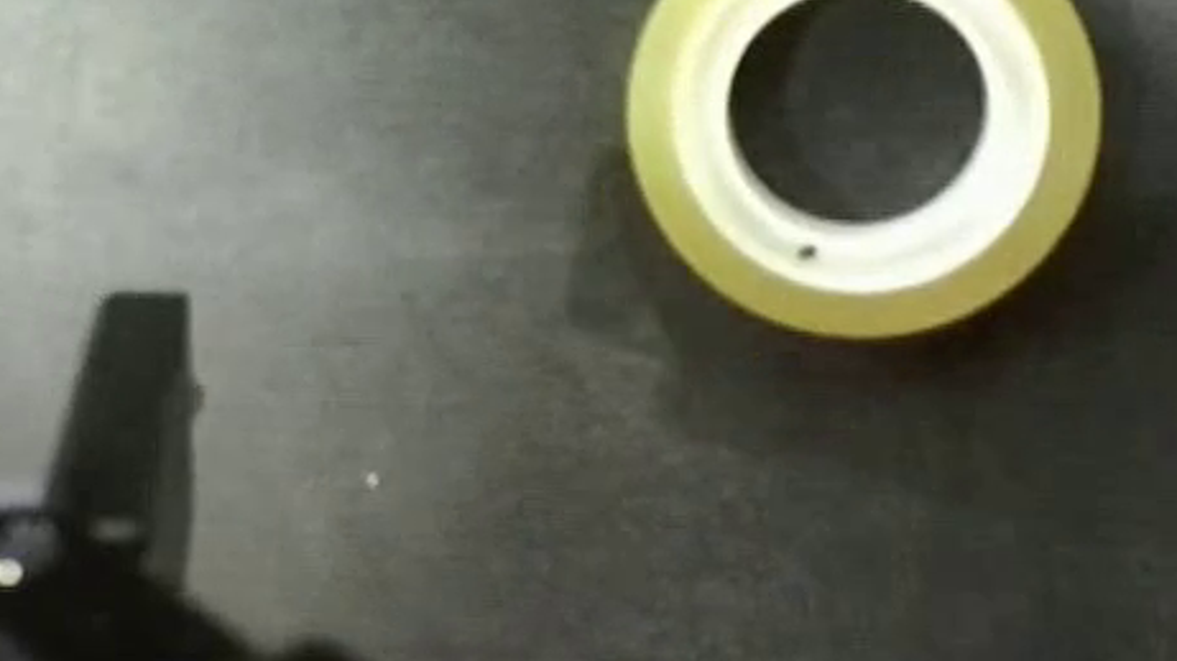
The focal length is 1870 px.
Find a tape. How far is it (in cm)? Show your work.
Pixel: (899, 274)
Endpoints: (626, 112), (1099, 112)
Span in pixels = 1099 − 626 = 473 px
Real span ≈ 4.6 cm
Depth = focal length × real span / span in pixels = 1870 × 4.6 / 473 = 18.2 cm
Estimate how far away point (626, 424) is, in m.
0.210
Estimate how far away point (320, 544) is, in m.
0.222
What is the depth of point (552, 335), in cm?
21.1
